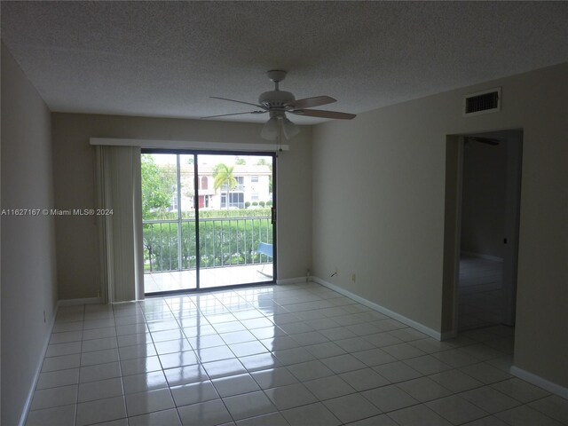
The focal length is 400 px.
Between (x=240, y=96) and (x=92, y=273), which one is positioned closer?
(x=240, y=96)

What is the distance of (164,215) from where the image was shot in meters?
5.94

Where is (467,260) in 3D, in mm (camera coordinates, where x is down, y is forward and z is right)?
(938, 7871, 3620)

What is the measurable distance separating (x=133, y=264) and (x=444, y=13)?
14.7 ft

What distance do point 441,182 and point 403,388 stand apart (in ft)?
6.26

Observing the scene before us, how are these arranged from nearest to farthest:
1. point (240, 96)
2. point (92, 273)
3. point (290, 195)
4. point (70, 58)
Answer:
point (70, 58) → point (240, 96) → point (92, 273) → point (290, 195)

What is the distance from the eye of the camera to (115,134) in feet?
16.5

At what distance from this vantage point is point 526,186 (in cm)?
304

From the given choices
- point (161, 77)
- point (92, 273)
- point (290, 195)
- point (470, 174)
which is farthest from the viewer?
point (470, 174)

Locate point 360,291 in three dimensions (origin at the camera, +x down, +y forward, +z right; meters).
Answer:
(1.00, 5.09, 0.98)

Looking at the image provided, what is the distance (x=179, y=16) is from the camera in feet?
6.64

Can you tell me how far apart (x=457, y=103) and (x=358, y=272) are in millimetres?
2374

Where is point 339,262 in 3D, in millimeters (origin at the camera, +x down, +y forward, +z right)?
(684, 5535, 770)

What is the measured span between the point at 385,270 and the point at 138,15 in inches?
142

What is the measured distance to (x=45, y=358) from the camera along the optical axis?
3.47 m

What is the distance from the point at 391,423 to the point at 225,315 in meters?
2.49

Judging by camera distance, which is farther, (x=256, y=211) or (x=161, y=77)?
(x=256, y=211)

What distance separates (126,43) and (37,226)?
197 centimetres

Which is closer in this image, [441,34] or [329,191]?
[441,34]

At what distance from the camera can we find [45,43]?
7.94 ft

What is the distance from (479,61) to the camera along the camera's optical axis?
280 cm

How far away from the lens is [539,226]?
2.97 meters

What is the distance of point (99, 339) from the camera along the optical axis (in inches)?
154
